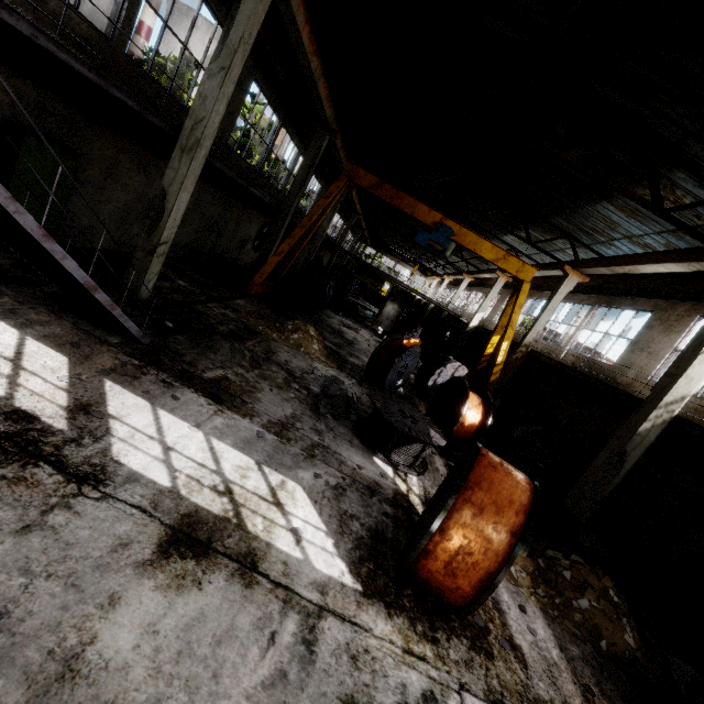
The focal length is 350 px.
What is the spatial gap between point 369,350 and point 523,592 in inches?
513

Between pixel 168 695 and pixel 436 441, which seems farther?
pixel 436 441

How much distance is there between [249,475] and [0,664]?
2.96m

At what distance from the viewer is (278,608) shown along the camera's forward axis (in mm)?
3609

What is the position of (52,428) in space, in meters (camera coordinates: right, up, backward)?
(-3.54, -0.90, -4.16)

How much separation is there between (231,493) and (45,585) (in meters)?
2.05

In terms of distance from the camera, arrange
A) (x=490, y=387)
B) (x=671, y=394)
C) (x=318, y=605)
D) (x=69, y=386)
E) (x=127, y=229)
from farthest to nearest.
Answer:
(x=490, y=387), (x=127, y=229), (x=671, y=394), (x=69, y=386), (x=318, y=605)

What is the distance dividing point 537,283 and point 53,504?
93.0 ft

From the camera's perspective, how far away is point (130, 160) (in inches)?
399

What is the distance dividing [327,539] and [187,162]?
8168mm

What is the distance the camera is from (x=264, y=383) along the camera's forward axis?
8.24m

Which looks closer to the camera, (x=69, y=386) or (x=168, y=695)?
(x=168, y=695)

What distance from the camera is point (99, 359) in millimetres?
5828

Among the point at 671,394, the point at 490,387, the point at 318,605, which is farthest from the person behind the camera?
the point at 490,387

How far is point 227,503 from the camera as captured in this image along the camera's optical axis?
177 inches

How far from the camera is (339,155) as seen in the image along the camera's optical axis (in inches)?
716

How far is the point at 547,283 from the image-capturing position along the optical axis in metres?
24.1

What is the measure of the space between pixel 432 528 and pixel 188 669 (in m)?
2.65

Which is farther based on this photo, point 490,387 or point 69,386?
point 490,387

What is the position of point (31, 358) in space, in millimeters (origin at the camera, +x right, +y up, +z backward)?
(-4583, -86, -5031)

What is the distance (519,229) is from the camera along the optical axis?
1984 cm

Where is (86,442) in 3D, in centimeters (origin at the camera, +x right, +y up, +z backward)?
(-319, -109, -422)

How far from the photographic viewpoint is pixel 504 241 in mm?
23422
